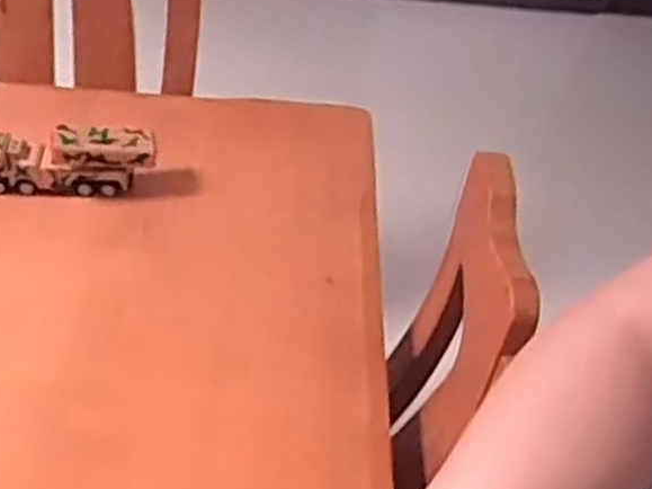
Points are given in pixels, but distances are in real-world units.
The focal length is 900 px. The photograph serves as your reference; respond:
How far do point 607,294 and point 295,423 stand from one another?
446mm

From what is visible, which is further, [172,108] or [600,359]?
[172,108]

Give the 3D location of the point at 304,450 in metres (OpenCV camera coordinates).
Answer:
(-0.019, 0.180, 0.785)

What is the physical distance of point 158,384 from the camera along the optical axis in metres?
0.801

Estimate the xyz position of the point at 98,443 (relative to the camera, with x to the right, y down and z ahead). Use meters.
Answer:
(-0.189, 0.165, 0.742)

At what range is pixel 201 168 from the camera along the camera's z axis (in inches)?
39.60

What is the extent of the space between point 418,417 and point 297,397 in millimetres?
127

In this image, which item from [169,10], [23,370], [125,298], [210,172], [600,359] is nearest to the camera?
[600,359]

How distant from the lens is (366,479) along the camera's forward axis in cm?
78.3

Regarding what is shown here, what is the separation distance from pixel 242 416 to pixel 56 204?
1.050 feet

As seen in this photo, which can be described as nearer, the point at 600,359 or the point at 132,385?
the point at 600,359

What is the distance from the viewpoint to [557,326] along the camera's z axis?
419 millimetres

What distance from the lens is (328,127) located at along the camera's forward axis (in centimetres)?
109.6

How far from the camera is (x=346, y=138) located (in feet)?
3.540

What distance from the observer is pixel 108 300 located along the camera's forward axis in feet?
2.793

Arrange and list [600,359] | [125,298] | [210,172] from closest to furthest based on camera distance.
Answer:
[600,359] → [125,298] → [210,172]

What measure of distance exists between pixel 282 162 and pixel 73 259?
0.905ft

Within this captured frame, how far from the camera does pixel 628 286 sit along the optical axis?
15.99 inches

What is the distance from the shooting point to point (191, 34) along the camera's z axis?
1.582 metres

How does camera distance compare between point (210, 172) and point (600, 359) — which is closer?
point (600, 359)

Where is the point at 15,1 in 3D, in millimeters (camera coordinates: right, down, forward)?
(-487, -380, 1392)

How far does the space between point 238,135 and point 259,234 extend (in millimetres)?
150

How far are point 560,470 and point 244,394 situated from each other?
0.463 m
